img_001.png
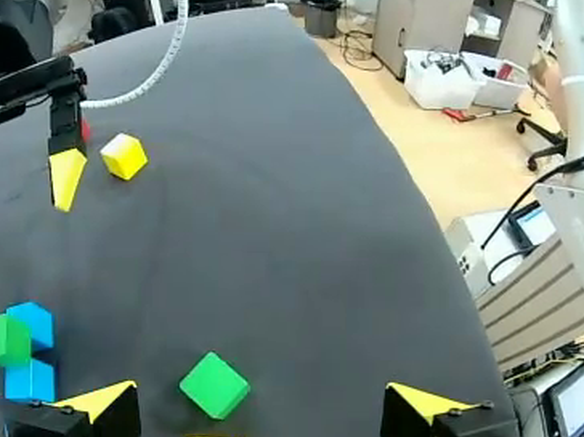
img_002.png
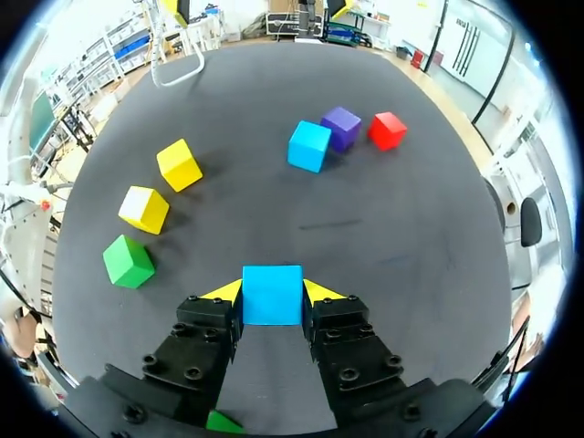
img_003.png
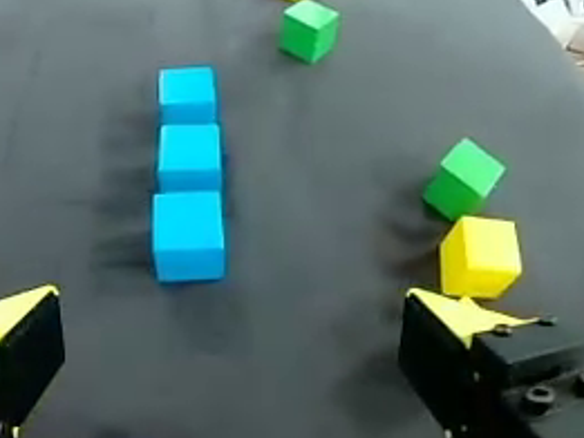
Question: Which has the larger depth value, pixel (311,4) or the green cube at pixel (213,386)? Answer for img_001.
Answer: pixel (311,4)

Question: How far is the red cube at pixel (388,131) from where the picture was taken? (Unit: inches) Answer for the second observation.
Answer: 6.5

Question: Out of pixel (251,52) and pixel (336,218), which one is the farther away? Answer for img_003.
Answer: pixel (251,52)

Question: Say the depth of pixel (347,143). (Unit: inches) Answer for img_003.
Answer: 11.0

